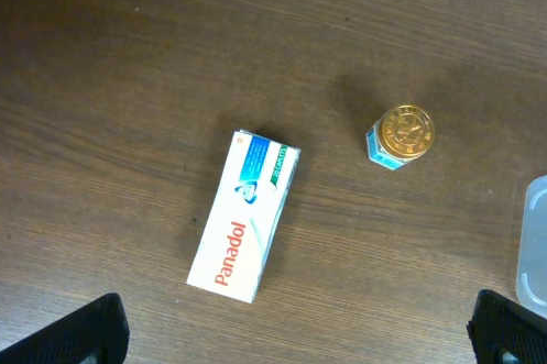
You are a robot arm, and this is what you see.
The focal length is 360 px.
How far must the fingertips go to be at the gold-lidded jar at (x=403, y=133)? About 190 mm from the gold-lidded jar at (x=403, y=133).
